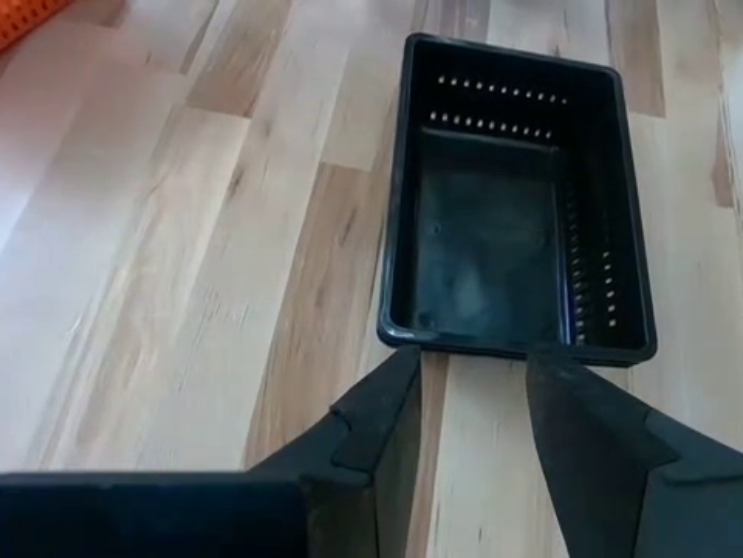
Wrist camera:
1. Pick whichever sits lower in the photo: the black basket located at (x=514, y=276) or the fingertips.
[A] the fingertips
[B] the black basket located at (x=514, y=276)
A
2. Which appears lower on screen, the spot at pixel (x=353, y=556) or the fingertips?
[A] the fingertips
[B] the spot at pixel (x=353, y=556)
B
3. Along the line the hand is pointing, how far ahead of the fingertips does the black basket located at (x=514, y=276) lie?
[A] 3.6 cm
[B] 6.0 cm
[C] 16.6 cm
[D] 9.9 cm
C
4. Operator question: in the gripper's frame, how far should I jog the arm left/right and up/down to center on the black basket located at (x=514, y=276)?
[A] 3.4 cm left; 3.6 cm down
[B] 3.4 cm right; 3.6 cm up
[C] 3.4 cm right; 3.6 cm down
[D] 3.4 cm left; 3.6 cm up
C
